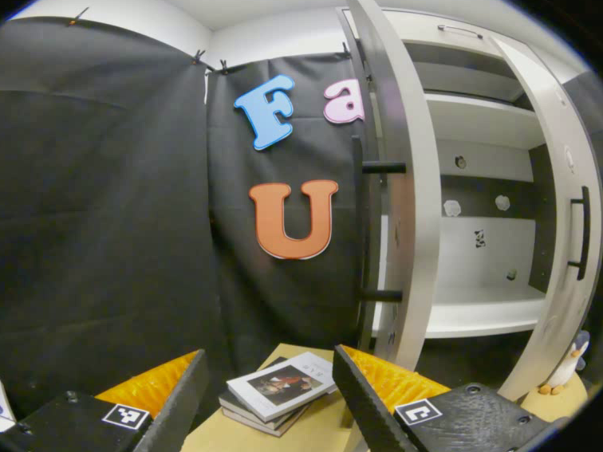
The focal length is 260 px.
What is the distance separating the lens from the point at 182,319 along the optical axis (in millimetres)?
787

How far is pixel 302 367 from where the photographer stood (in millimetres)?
622

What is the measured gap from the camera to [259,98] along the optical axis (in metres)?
0.978

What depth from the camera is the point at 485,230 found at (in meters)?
0.551

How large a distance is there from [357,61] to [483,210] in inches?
19.93

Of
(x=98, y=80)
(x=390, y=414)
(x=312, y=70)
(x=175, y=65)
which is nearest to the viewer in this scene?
(x=390, y=414)

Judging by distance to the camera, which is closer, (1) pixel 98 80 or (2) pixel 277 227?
(1) pixel 98 80

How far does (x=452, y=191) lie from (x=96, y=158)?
0.969 m

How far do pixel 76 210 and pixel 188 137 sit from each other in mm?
536

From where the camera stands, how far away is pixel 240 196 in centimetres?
101.0

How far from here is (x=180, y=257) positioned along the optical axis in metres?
0.813

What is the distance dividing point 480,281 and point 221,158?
41.47 inches

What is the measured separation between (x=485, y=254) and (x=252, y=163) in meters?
0.905

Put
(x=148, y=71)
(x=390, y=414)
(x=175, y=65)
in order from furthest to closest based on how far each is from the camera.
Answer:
(x=175, y=65) → (x=148, y=71) → (x=390, y=414)

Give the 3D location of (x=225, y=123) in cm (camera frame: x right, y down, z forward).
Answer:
(-32.0, -52.1, 100.5)

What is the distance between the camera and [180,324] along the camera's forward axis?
0.777 m

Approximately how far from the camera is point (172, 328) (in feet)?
2.429

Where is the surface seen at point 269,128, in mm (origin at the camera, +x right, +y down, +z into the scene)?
(-120, -458, 979)

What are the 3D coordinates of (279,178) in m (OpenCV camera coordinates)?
(-0.084, -0.216, 0.990)

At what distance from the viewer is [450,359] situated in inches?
18.28

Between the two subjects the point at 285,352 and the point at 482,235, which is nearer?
the point at 482,235

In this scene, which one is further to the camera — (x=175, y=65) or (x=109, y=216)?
(x=175, y=65)

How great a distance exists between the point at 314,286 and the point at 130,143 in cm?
90.2
